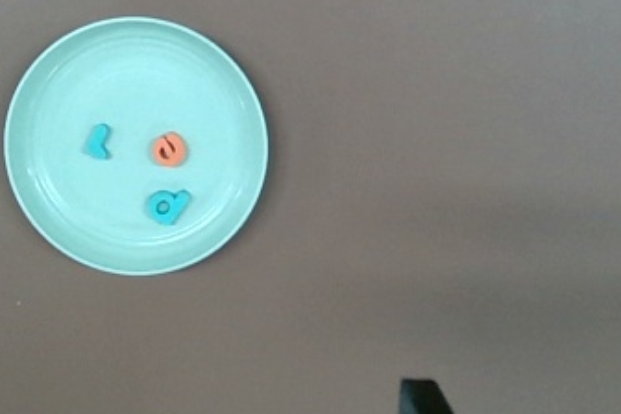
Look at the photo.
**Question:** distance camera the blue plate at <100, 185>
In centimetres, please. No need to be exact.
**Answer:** 56 cm

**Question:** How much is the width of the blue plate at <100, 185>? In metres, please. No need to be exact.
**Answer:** 0.20 m

